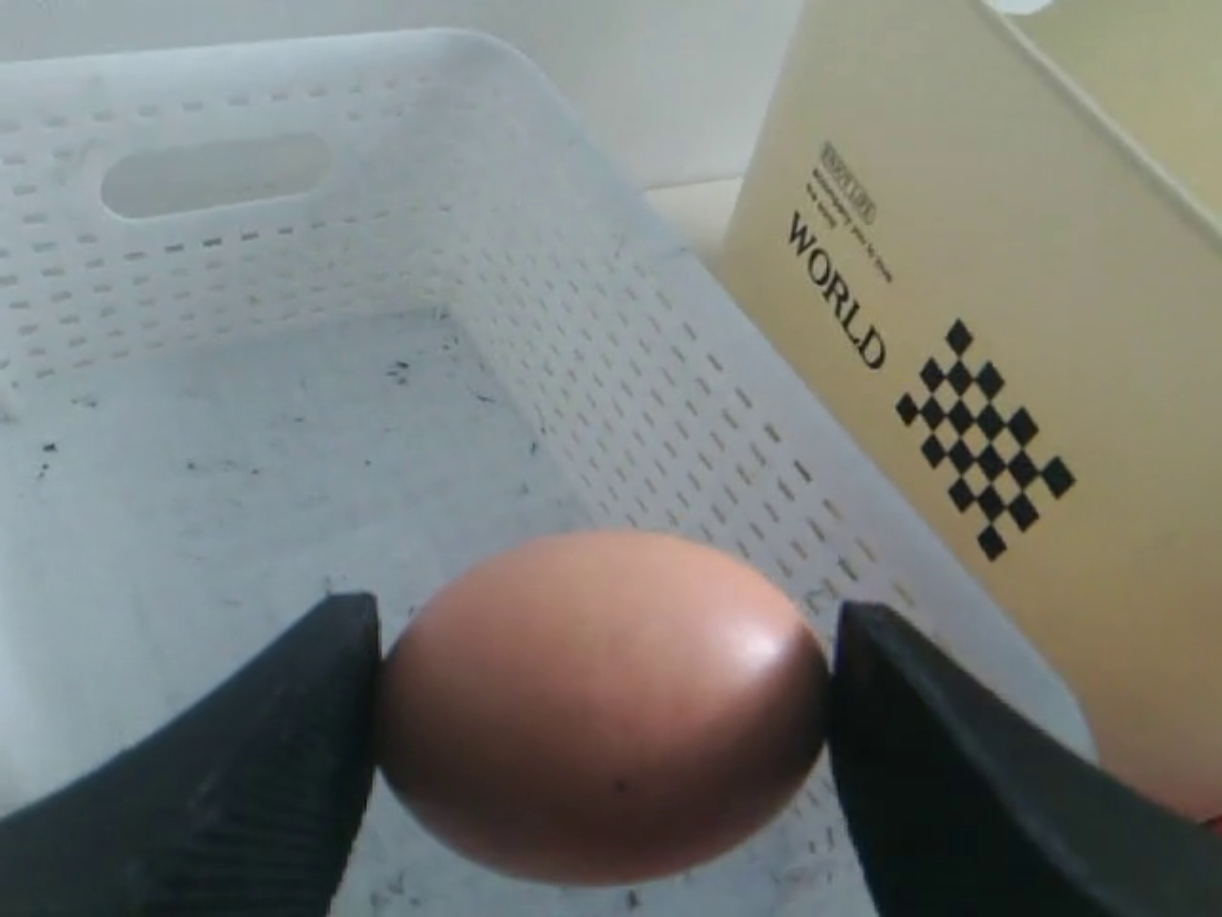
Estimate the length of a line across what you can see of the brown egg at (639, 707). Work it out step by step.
Actual size ~ 5.0 cm
Edges: (380, 707), (823, 707)
Size in the image = 823 - 380 = 443 px
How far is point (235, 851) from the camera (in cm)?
7.5
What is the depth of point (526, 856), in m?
0.098
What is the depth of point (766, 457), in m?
0.193
